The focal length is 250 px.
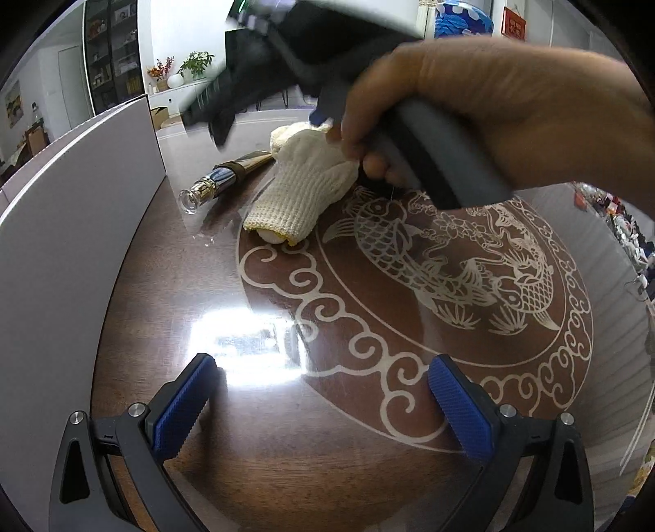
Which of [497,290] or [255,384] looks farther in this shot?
[497,290]

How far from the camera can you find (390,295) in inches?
5.83

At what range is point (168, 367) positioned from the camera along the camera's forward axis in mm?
113

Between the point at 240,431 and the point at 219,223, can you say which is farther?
the point at 219,223

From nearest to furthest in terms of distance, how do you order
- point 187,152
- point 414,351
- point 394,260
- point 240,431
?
point 240,431
point 414,351
point 394,260
point 187,152

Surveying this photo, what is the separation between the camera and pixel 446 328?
0.445 feet

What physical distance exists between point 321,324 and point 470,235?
6.21 inches

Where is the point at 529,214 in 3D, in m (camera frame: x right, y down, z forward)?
(0.275, -0.090, 0.235)

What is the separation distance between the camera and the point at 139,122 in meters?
0.15

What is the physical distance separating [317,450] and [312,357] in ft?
0.15

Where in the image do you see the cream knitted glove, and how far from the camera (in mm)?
(301,192), 158 mm

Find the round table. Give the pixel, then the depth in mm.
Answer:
[254, 470], 87 mm

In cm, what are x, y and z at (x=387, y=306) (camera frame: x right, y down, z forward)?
(3.9, 1.4, 14.3)

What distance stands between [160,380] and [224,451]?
2.03 inches

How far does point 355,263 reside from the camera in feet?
0.53

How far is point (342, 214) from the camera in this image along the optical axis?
7.55 inches

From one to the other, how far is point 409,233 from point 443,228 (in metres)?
0.04

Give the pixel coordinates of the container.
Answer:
(61, 254)

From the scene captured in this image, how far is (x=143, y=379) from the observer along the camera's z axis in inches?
4.18

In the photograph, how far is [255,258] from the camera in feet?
0.53
